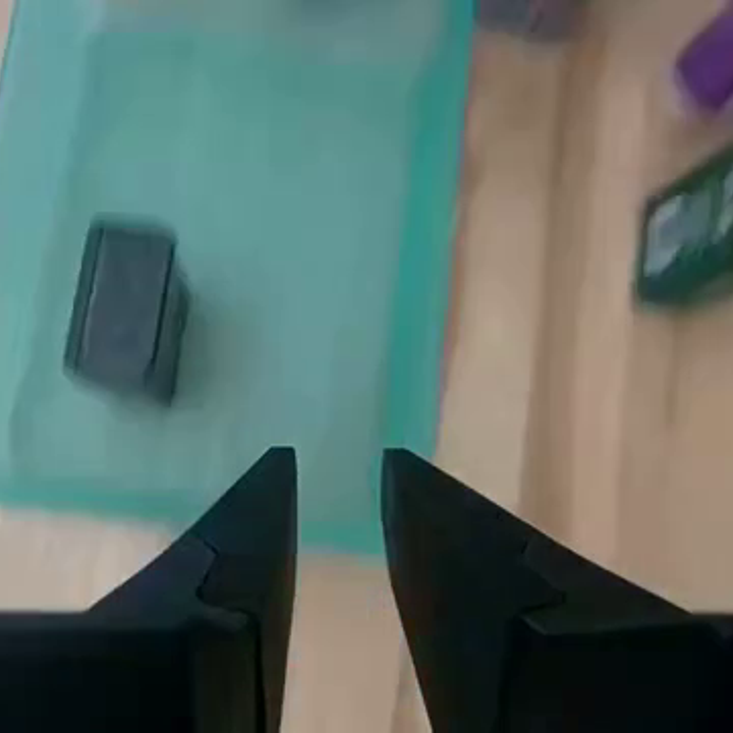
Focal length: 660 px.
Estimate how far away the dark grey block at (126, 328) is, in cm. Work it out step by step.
Real size ≈ 5.9 cm
Edge pixels: (117, 391), (143, 224)
Size in the image = √((143 − 117)² + (391 − 224)²) = 169 px
Distance from the camera = focal length × real size ÷ size in the image = 660 × 5.9 ÷ 169 = 23.0 cm
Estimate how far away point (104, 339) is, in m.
0.225
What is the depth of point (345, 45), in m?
0.336
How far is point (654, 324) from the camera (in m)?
0.326
